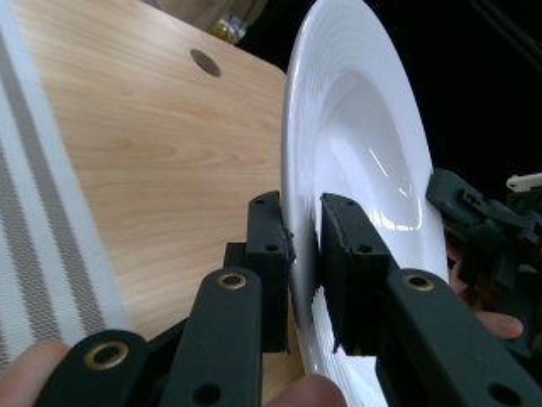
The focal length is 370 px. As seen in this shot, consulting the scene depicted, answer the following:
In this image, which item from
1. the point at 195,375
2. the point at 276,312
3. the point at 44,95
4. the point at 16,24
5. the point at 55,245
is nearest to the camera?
the point at 195,375

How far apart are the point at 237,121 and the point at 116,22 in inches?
6.54

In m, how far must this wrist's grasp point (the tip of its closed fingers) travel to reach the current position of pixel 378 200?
0.112

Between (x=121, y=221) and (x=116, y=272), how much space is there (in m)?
0.039

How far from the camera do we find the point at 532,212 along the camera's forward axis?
9.55 inches

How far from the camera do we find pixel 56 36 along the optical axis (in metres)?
0.306

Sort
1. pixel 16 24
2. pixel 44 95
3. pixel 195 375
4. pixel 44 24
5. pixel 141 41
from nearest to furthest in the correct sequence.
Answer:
pixel 195 375, pixel 44 95, pixel 16 24, pixel 44 24, pixel 141 41

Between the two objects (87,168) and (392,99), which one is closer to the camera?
(392,99)

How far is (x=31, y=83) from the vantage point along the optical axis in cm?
25.7

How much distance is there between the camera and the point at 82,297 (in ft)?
0.643

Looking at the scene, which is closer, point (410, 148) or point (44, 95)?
point (410, 148)

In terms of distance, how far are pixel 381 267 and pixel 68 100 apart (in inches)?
11.01

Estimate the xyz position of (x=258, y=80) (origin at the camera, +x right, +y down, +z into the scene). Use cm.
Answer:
(-2.0, -19.5, 58.3)

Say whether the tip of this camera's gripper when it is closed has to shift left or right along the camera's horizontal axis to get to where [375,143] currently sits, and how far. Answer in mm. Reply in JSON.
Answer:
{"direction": "right", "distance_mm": 52}

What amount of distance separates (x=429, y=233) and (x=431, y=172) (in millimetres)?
44

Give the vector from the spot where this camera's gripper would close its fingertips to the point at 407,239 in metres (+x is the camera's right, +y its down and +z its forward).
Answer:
(0.073, 0.014, 0.107)

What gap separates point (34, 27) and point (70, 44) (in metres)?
0.027

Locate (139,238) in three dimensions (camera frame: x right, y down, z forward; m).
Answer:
(-0.088, 0.023, 0.247)

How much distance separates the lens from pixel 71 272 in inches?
7.88

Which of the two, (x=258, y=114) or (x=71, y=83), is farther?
(x=258, y=114)

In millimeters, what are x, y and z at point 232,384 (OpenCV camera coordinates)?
(-5, 24, 48)

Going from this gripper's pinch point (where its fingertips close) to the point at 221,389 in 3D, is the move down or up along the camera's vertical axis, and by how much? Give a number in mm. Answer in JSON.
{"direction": "down", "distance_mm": 17}

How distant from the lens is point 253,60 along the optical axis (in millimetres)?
624

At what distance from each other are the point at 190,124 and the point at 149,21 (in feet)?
0.561

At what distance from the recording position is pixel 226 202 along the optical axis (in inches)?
13.27

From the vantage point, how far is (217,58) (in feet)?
1.703

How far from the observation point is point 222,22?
1.958m
